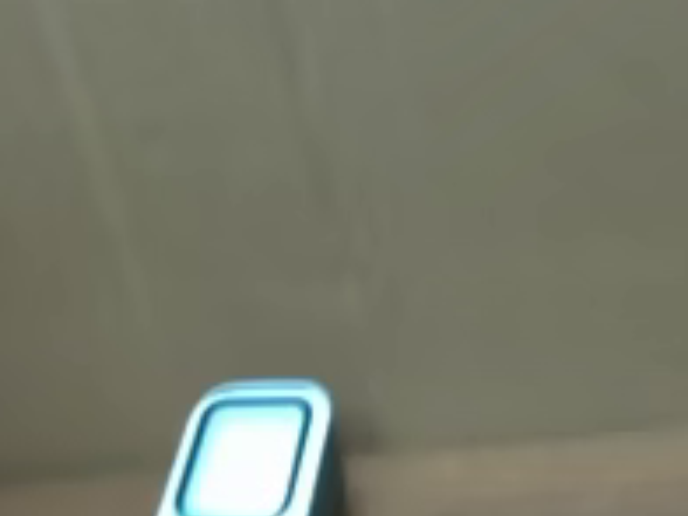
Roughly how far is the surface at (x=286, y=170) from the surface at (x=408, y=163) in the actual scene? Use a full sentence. In the real scene, the surface at (x=286, y=170) and the surface at (x=408, y=163) are separated by 76mm, point to point.
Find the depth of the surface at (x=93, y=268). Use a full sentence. From the viewpoint of this photo, the surface at (x=93, y=268) is 758mm away.
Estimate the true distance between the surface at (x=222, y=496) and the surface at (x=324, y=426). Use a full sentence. The Euclidean distance from the surface at (x=222, y=496) to the surface at (x=324, y=426) measures 68mm.
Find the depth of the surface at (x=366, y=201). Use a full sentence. The distance from the camera to the surface at (x=366, y=201) is 696mm.
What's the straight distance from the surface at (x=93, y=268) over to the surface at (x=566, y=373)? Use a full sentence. The surface at (x=93, y=268) and the surface at (x=566, y=373) sit about 314mm from each other.
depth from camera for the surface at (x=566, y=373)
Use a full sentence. In this image, the depth of the surface at (x=566, y=373) is roughly 724mm.
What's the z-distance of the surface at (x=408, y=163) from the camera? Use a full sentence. The camera is separated from the surface at (x=408, y=163) by 679mm.
